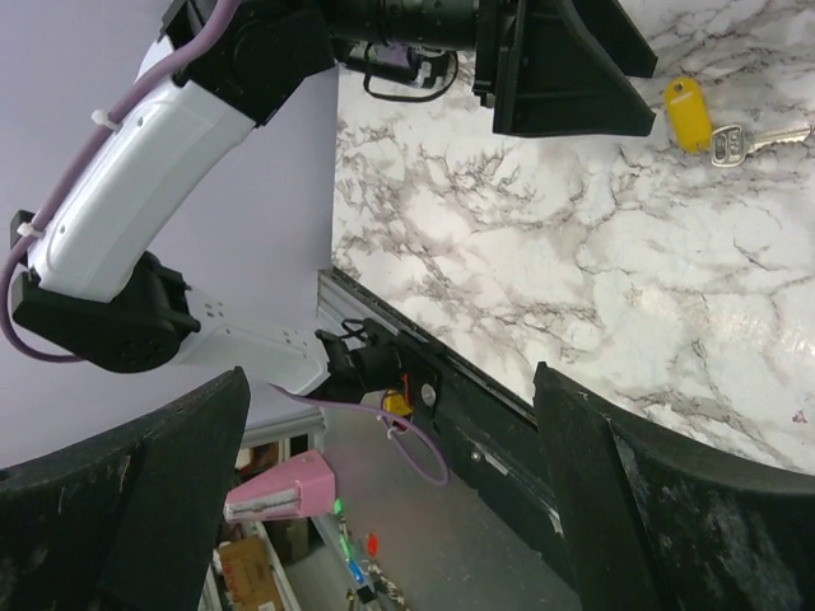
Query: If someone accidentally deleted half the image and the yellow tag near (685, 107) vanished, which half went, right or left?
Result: right
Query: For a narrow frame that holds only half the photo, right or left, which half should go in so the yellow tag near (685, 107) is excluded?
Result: left
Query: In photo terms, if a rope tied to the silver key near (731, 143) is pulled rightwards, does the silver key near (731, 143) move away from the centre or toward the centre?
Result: away from the centre
